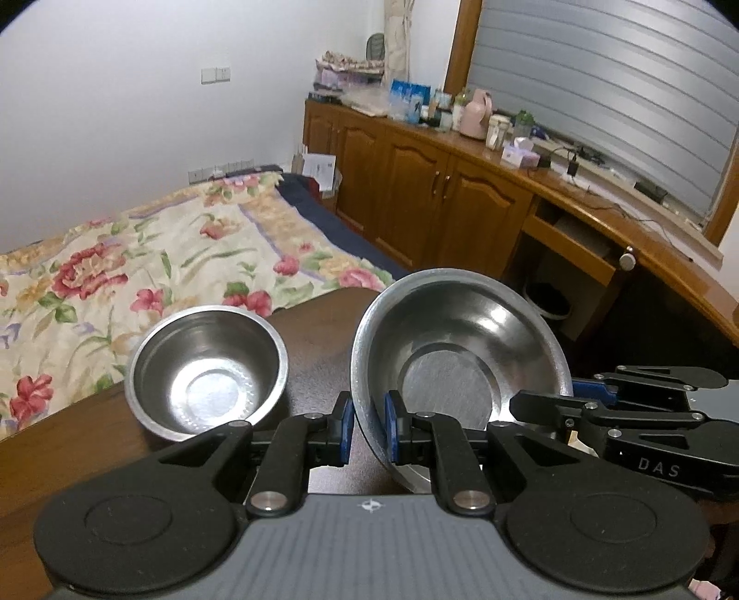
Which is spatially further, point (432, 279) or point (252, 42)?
point (252, 42)

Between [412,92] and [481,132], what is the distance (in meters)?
0.48

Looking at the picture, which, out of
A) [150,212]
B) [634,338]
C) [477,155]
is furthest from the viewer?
[477,155]

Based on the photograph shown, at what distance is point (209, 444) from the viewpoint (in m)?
0.08

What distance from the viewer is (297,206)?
110.4 centimetres

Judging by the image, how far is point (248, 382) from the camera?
0.27 m

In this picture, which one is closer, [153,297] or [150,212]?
[153,297]

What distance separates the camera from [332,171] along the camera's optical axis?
1.79 meters

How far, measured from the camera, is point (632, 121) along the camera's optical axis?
92.9 centimetres

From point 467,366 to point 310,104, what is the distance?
2080mm

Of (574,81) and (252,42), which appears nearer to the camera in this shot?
(574,81)

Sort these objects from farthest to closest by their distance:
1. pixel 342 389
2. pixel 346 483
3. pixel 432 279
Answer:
pixel 342 389 > pixel 346 483 > pixel 432 279

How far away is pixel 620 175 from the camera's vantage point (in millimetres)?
1079

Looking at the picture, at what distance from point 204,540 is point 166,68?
2.00 meters

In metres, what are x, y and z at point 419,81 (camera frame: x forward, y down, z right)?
(1.579, -1.344, 0.249)

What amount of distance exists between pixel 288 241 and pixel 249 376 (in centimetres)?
73.4

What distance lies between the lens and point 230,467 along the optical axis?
7.4 centimetres

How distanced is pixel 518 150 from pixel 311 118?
1.30 metres

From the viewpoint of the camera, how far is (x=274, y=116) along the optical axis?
1.73 m

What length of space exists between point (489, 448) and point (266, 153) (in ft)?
7.19

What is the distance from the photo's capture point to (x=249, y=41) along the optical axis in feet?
4.31

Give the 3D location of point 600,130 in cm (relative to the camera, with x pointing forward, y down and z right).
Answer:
(106.6, -82.0, 96.6)

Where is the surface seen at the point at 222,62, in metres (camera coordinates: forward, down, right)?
(1.317, -1.388, -0.811)
